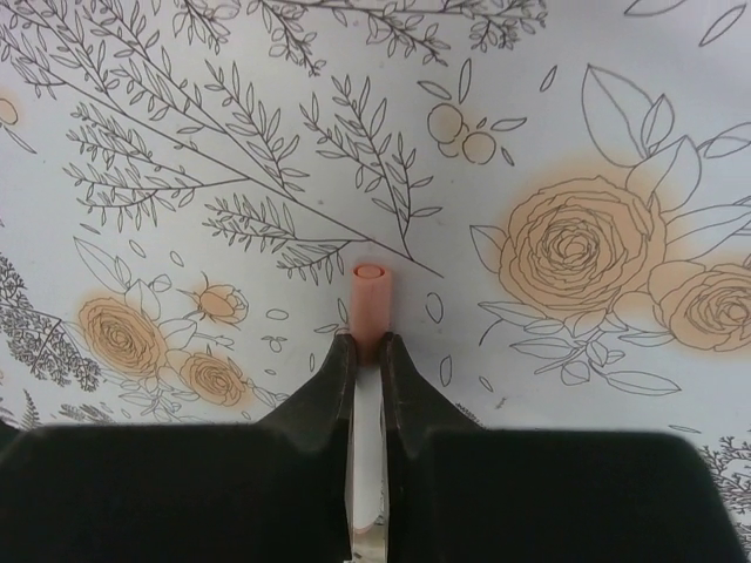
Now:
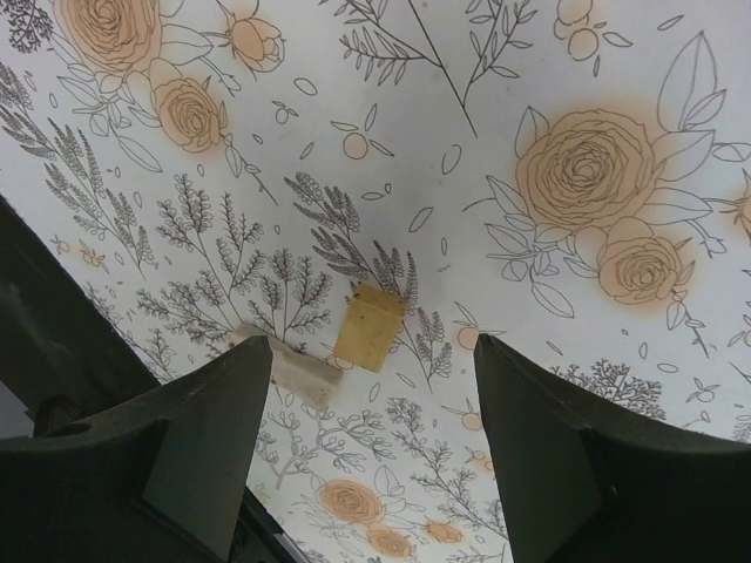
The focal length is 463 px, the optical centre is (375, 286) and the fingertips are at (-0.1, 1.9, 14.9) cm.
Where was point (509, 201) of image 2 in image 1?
[518, 314]
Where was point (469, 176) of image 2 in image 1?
[462, 312]
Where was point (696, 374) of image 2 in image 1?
out of view
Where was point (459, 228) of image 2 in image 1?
[487, 361]
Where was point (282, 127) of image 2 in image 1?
[281, 354]
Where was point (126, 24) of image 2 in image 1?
[136, 338]
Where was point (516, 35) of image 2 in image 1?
[413, 178]
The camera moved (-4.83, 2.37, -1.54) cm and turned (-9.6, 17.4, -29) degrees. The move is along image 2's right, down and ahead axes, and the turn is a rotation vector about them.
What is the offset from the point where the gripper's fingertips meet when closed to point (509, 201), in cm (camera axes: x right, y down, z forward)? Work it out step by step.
In image 1: (518, 314)
Lens distortion: small
Without the rotation = (518, 314) rotated by (9.6, -17.4, 29) degrees = (367, 268)
Parallax in x = 367 - 509 = -142 px
Pixels from centre = 367 - 375 = -8 px
Depth = (focal length · move right - pixels from centre · move ahead) / parallax = (463 · (-4.83) - (-8) · (-1.54)) / (-142) = (-2236.29 - 12.32) / (-142) = -2248.61 / (-142) = 15.8 cm
Right of the camera = (x - centre x) · depth / focal length = (509 - 375) · 15.8 / 463 = 4.6 cm
Down from the camera = (y - centre y) · depth / focal length = (201 - 286) · 15.8 / 463 = -2.9 cm
From the fingertips = (right, down, depth) - fingertips = (4.6, -2.9, 15.8) - (-0.1, 1.9, 14.9) = (4.7, -4.8, 0.9) cm
Between the fingers? no
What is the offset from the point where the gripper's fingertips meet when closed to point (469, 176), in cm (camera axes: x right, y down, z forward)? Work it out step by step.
In image 1: (462, 312)
Lens distortion: small
Without the rotation = (462, 312) rotated by (9.6, -17.4, 29) degrees = (322, 241)
Parallax in x = 322 - 469 = -147 px
Pixels from centre = 322 - 375 = -53 px
Depth = (focal length · move right - pixels from centre · move ahead) / parallax = (463 · (-4.83) - (-53) · (-1.54)) / (-147) = (-2236.29 - 81.62) / (-147) = -2317.91 / (-147) = 15.8 cm
Right of the camera = (x - centre x) · depth / focal length = (469 - 375) · 15.8 / 463 = 3.2 cm
Down from the camera = (y - centre y) · depth / focal length = (176 - 286) · 15.8 / 463 = -3.8 cm
From the fingertips = (right, down, depth) - fingertips = (3.2, -3.8, 15.8) - (-0.1, 1.9, 14.9) = (3.3, -5.7, 0.9) cm
Between the fingers? no
